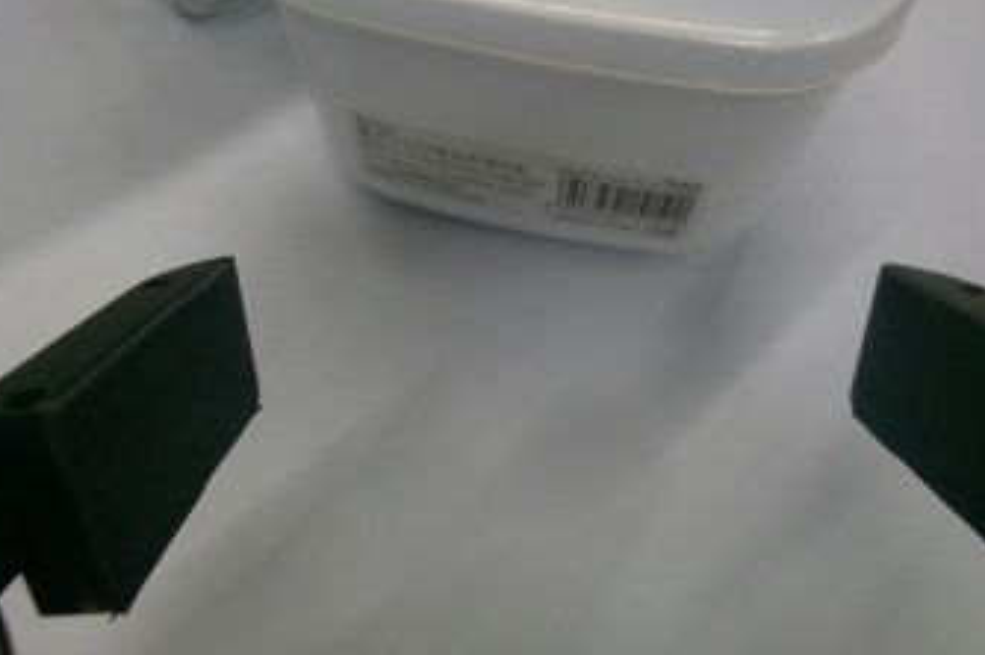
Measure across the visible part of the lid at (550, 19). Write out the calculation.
Actual size ≈ 8.4 cm
Endpoints: (340, 19), (903, 19)
Apparent size = 903 - 340 = 563 px
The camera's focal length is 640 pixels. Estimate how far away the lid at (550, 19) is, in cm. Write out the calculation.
Depth = focal length * actual size / apparent size = 640 * 8.4 / 563 = 9.5 cm
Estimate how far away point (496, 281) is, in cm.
14.0
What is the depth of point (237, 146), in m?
0.158
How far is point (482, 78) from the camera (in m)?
0.103
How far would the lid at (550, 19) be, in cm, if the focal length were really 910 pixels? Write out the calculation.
Depth = focal length * actual size / apparent size = 910 * 8.4 / 563 = 13.6 cm
